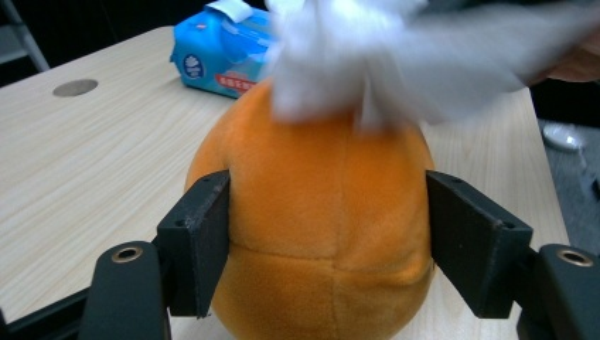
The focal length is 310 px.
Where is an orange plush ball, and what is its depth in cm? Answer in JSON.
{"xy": [319, 227], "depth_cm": 8.1}
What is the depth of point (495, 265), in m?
0.070
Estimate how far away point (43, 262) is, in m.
0.195
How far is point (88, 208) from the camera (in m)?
0.229
